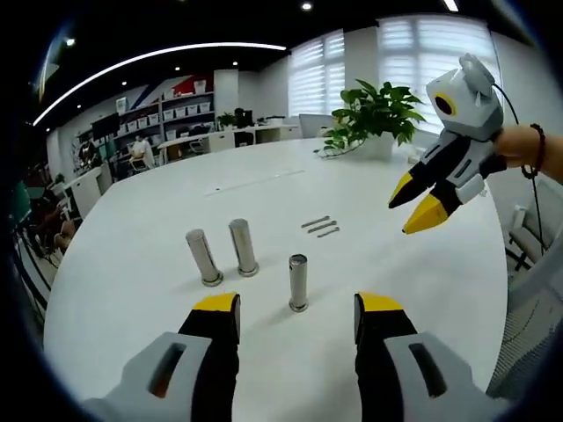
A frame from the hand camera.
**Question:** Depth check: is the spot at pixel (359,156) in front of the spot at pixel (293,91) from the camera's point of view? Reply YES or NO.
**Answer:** YES

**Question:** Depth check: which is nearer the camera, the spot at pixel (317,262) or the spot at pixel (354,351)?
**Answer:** The spot at pixel (354,351)

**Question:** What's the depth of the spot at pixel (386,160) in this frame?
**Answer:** 72.6 centimetres

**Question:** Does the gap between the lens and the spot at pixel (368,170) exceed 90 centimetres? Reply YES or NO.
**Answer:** NO

